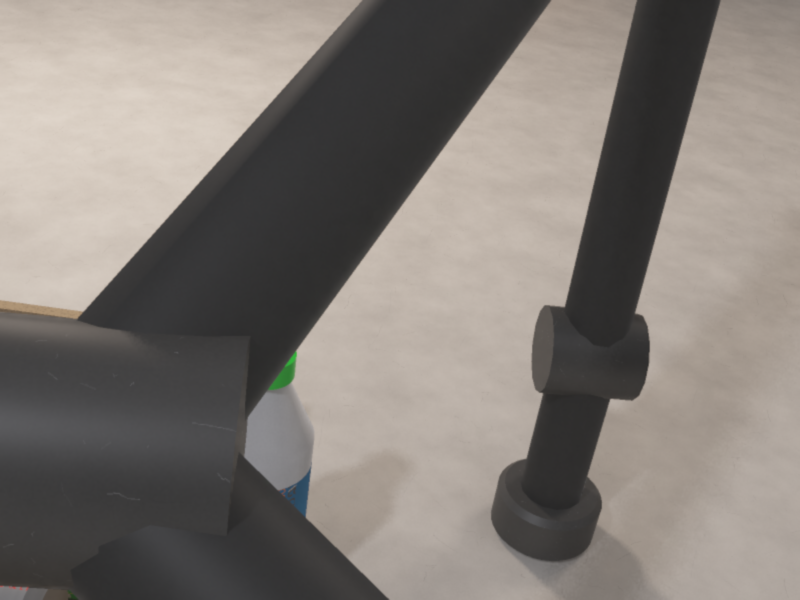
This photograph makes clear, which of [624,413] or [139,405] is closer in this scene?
[139,405]

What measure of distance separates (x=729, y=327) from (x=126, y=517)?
853 millimetres

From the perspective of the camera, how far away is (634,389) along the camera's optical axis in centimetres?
60.3

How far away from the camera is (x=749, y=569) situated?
68.5 cm

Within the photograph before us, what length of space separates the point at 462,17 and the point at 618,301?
34.7 cm

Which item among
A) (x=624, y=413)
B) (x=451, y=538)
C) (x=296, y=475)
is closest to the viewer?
(x=296, y=475)

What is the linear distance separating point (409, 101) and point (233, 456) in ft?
0.334

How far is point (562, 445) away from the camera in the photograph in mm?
632

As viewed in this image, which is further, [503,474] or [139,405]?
[503,474]

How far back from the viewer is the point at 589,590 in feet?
2.132

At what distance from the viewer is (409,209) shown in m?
1.078

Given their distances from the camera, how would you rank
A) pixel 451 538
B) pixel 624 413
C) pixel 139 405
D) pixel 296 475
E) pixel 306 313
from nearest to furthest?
pixel 139 405 → pixel 306 313 → pixel 296 475 → pixel 451 538 → pixel 624 413

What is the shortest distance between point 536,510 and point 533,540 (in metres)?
0.019

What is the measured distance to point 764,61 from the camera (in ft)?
5.689

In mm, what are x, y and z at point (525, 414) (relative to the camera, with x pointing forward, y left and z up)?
(799, -98, -90)

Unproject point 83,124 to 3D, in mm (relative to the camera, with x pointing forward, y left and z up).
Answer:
(1153, 357, 198)

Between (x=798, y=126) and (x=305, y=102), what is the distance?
1.386 meters

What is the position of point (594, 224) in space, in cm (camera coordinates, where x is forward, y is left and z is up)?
(56.7, -10.8, 4.2)

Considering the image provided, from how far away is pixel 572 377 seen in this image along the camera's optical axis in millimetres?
595

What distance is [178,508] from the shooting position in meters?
0.181

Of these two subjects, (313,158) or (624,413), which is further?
(624,413)

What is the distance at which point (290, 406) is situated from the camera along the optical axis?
53.3cm

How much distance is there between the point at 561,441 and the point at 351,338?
27.2 centimetres
